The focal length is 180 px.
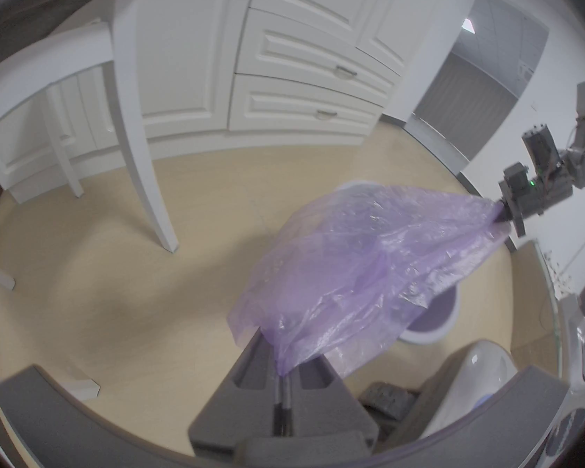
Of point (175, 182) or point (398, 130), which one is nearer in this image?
point (175, 182)

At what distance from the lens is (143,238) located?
327 mm

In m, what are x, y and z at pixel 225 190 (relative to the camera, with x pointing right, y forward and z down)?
(-0.187, 0.475, -0.121)

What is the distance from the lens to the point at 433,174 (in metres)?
1.243

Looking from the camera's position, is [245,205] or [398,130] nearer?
[245,205]

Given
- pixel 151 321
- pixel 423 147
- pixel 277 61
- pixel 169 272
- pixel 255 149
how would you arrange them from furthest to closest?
pixel 423 147
pixel 255 149
pixel 277 61
pixel 169 272
pixel 151 321

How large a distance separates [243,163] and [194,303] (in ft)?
1.476

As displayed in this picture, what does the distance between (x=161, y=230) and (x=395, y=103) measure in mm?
2275

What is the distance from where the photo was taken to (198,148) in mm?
515

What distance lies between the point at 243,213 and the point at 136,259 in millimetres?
273

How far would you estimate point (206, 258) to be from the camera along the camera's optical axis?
35.6 centimetres

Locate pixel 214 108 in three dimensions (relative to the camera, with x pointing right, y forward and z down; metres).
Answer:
(-0.221, 0.423, -0.362)

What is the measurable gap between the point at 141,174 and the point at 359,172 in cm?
80.0

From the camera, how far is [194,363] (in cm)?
24.5

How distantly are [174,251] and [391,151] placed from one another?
138.2cm

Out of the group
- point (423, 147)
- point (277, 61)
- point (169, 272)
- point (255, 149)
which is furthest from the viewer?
point (423, 147)

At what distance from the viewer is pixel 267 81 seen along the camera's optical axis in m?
0.426

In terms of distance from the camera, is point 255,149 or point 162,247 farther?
point 255,149

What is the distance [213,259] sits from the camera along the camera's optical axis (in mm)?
361

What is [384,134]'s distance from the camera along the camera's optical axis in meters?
1.353

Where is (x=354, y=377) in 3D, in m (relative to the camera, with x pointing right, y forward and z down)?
(0.132, 0.309, 0.300)

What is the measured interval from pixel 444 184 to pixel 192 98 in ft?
5.895

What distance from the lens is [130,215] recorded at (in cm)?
34.0
